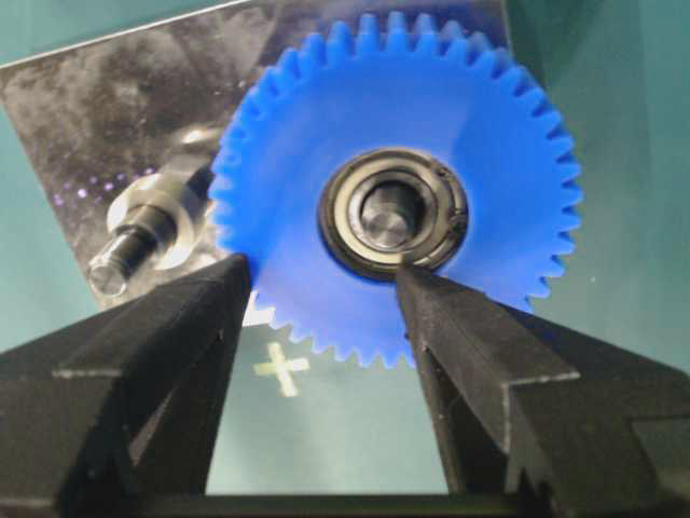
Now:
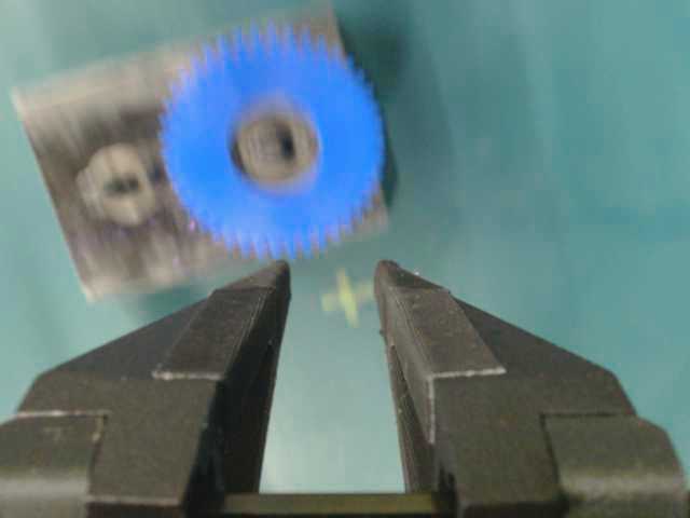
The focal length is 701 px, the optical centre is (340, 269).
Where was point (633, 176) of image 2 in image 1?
out of view
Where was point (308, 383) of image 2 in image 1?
[400, 438]
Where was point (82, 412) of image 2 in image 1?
on the gripper
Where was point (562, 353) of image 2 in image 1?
on the gripper
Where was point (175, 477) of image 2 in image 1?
on the gripper
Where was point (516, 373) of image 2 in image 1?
on the gripper
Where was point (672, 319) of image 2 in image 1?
out of view
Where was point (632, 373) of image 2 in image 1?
out of view
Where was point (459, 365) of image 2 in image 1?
on the gripper
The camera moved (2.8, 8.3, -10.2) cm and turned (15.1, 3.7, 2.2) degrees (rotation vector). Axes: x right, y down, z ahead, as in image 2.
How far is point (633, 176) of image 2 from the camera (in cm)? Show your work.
Same point in image 1: out of view, so can't triangulate
Depth: about 33.0 cm
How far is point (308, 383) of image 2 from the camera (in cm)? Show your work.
Same point in image 1: (400, 438)
Lens distortion: small
Corrected for the turn = (400, 438) rotated by (-15.1, -3.7, -2.2) degrees = (369, 649)
Disparity in y = 649 - 383 = 266 px
Pixels from centre = 649 - 269 = 380 px
Depth = (focal length * move down - pixels from centre * move ahead) / disparity = (701 * 8.3 - 380 * (-10.2)) / 266 = (5818.3 - (-3876)) / 266 = 9694.3 / 266 = 36.4 cm
